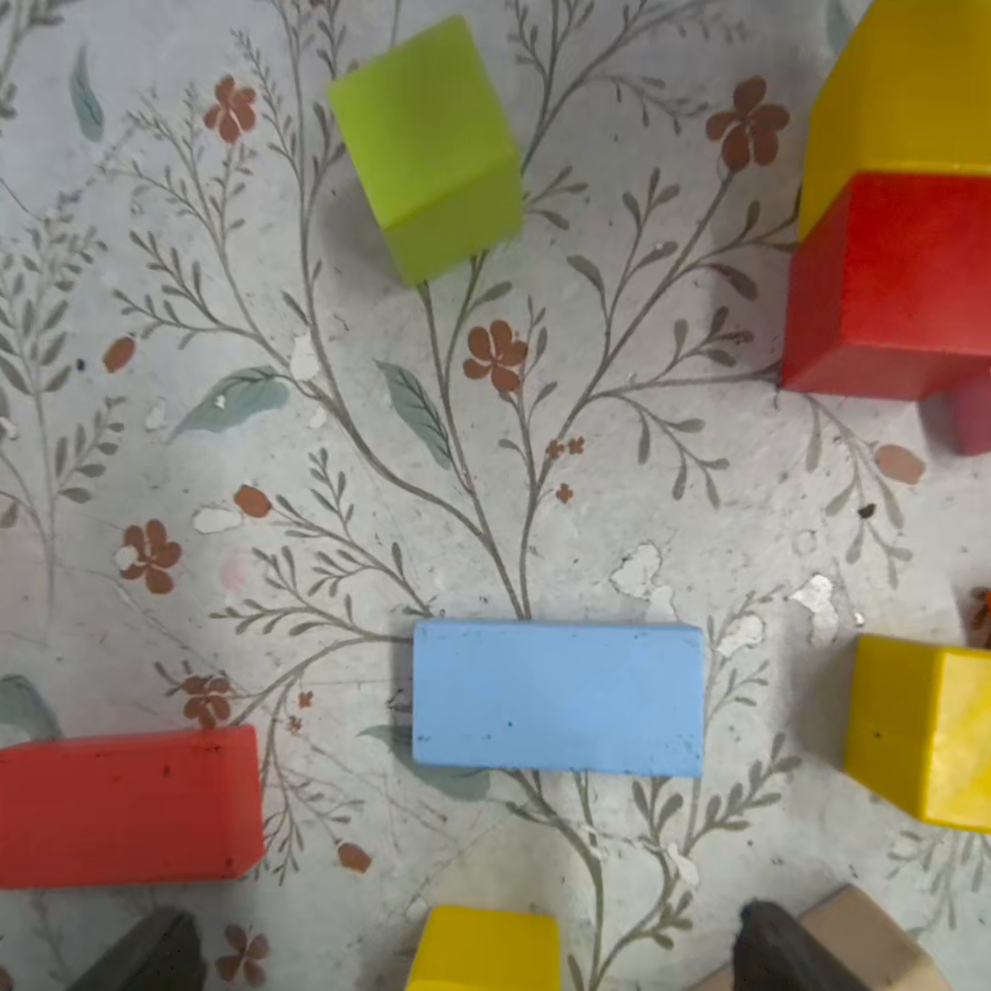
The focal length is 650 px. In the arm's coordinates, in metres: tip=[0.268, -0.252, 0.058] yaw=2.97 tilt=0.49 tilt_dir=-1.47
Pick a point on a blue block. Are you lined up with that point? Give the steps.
Blue block: at (529, 694)
Going straight down, the gripper lands at: (521, 803)
Offset right in the picture: about 0.002 m
Offset up in the picture: about 0.024 m
Picture right, in the arm's axes = (cos(yaw), sin(yaw)) = (cos(2.97), sin(2.97)) = (-0.985, 0.171)
Picture up, in the arm's axes = (-sin(yaw), cos(yaw)) = (-0.171, -0.985)
Move = offset right * picture right + offset up * picture up = 0.002 * (-0.985, 0.171) + 0.024 * (-0.171, -0.985) = (-0.006, -0.023) m
Goal = tip + move = (0.268, -0.252) + (-0.006, -0.023) = (0.262, -0.275) m
Distance to move = sqrt((-0.006)^2 + (-0.023)^2) = 0.024 m
Lined up (within 0.02 m)? 0.024 >= 0.02, so no
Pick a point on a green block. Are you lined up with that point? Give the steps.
Green block: at (419, 111)
Going straight down, the gripper lands at: (521, 803)
Offset right in the picture: about -0.018 m
Offset up in the picture: about 0.132 m
Picture right, in the arm's axes = (cos(yaw), sin(yaw)) = (cos(2.97), sin(2.97)) = (-0.985, 0.171)
Picture up, in the arm's axes = (-sin(yaw), cos(yaw)) = (-0.171, -0.985)
Move = offset right * picture right + offset up * picture up = -0.018 * (-0.985, 0.171) + 0.132 * (-0.171, -0.985) = (-0.005, -0.133) m
Goal = tip + move = (0.268, -0.252) + (-0.005, -0.133) = (0.263, -0.385) m
Distance to move = sqrt((-0.005)^2 + (-0.133)^2) = 0.133 m
Lined up (within 0.02 m)? 0.133 >= 0.02, so no
